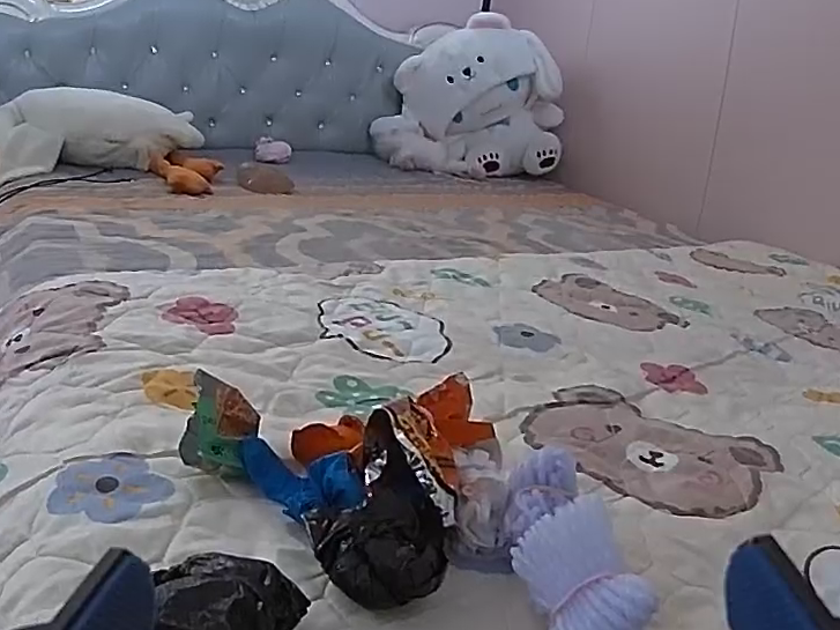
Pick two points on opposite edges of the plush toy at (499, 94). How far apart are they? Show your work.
True size ≈ 55.2 cm
Edge pixels: (397, 88), (556, 98)
Size in the image = sqrt((556 - 397)^2 + (98 - 88)^2) = 159 px
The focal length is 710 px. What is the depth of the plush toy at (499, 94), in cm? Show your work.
Distance = focal length * true size / size in the image = 710 * 55.2 / 159 = 246.5 cm
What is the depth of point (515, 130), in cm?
238.4
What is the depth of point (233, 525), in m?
0.398
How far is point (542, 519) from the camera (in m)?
0.354
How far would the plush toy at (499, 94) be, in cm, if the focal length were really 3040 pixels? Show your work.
Distance = focal length * true size / size in the image = 3040 * 55.2 / 159 = 1055.4 cm
